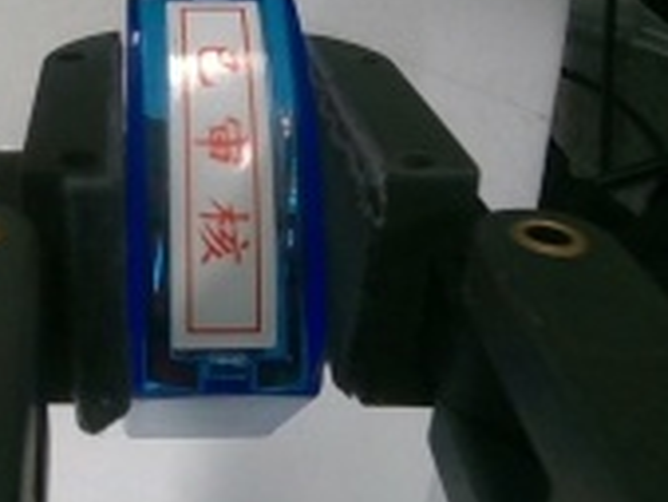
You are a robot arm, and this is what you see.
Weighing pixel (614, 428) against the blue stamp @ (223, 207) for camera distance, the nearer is pixel (614, 428).
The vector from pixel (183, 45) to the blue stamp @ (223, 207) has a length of two centimetres.
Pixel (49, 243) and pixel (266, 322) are three centimetres apart.
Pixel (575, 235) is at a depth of nine centimetres.
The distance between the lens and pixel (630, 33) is one hundred twenty-eight centimetres.
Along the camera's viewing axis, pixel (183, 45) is ten centimetres out.
